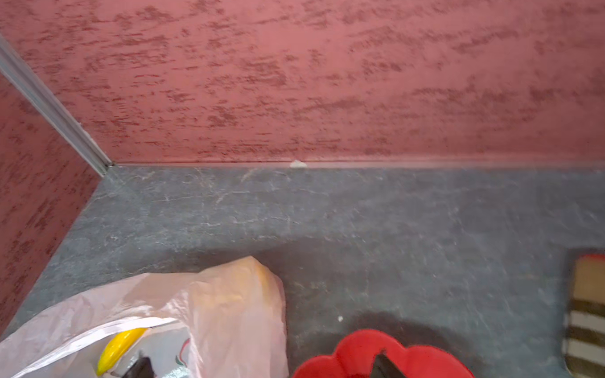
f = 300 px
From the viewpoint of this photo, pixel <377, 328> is 17.5 inches away.
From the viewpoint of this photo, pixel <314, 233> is 21.8 inches away.
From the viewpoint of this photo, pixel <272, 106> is 22.9 inches away.
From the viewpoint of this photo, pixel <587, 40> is 17.4 inches away.
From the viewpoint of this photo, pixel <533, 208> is 20.7 inches away.
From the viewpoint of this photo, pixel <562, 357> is 15.7 inches away.
